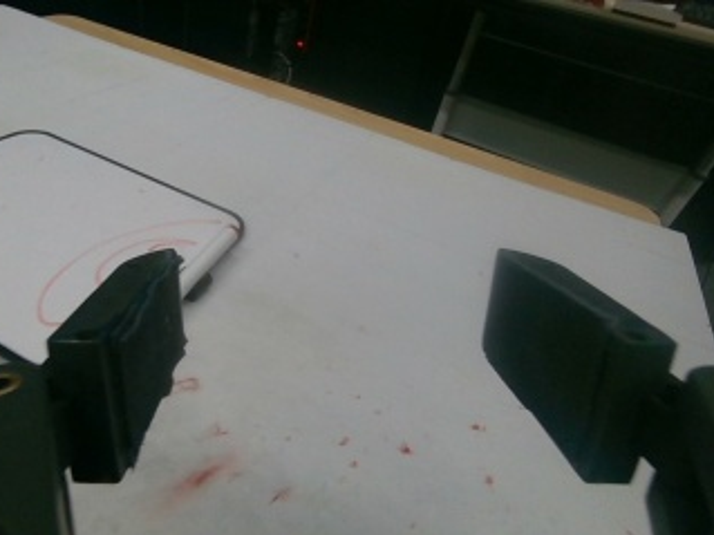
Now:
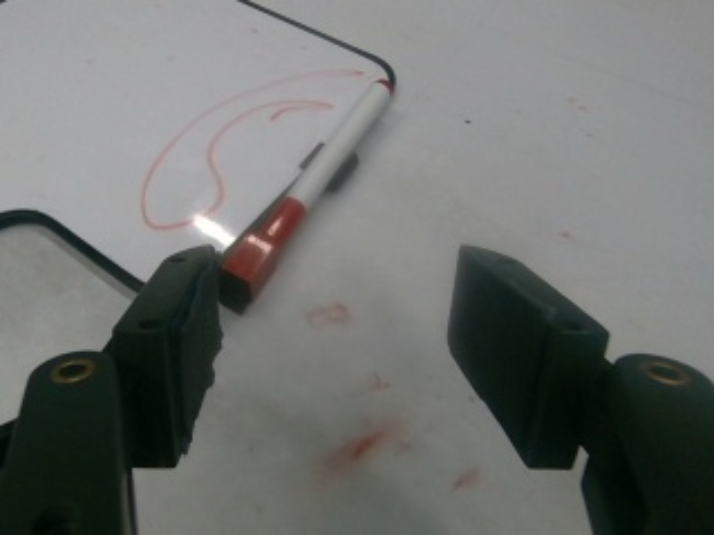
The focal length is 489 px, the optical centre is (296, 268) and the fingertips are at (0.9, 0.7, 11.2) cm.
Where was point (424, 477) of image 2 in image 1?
[249, 495]
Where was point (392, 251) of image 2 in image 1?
[236, 341]
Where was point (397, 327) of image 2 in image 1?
[236, 393]
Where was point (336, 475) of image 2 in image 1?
[181, 498]
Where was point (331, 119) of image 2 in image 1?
[194, 252]
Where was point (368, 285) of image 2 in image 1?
[216, 364]
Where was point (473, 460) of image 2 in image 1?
[287, 481]
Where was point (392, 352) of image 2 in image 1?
[231, 410]
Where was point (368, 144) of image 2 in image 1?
[220, 269]
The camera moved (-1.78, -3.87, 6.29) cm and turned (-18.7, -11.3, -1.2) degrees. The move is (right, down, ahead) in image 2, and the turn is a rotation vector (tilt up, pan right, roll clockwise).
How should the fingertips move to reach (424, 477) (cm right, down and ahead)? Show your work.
In image 1: (249, 495)
Lens distortion: small
With the camera's turn undone = (249, 495) rotated by (18.7, 11.3, 1.2) degrees = (344, 321)
Disparity in y = 321 - 477 = -156 px
Pixels from centre = 321 - 268 = 53 px
Depth = (focal length * move down - pixels from centre * move ahead) / disparity = (489 * (-3.87) - 53 * 6.29) / (-156) = (-1892.43 - 333.37) / (-156) = -2225.8 / (-156) = 14.3 cm
Right of the camera = (x - centre x) * depth / focal length = (424 - 296) * 14.3 / 489 = 3.7 cm
Down from the camera = (y - centre y) * depth / focal length = (477 - 268) * 14.3 / 489 = 6.1 cm
Offset = (right, down, depth) - fingertips = (3.7, 6.1, 14.3) - (0.9, 0.7, 11.2) = (2.8, 5.4, 3.1) cm
Would the fingertips close on that exact spot? no
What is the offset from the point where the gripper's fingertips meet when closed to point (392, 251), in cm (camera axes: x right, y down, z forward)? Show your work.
In image 1: (236, 341)
Lens distortion: small
With the camera's turn undone = (236, 341) rotated by (18.7, 11.3, 1.2) degrees = (334, 179)
Disparity in y = 179 - 251 = -72 px
Pixels from centre = 179 - 268 = -89 px
Depth = (focal length * move down - pixels from centre * move ahead) / disparity = (489 * (-3.87) - (-89) * 6.29) / (-72) = (-1892.43 - (-559.81)) / (-72) = -1332.62 / (-72) = 18.5 cm
Right of the camera = (x - centre x) * depth / focal length = (392 - 296) * 18.5 / 489 = 3.6 cm
Down from the camera = (y - centre y) * depth / focal length = (251 - 268) * 18.5 / 489 = -0.6 cm
Offset = (right, down, depth) - fingertips = (3.6, -0.6, 18.5) - (0.9, 0.7, 11.2) = (2.7, -1.3, 7.3) cm
Would the fingertips close on that exact spot? no
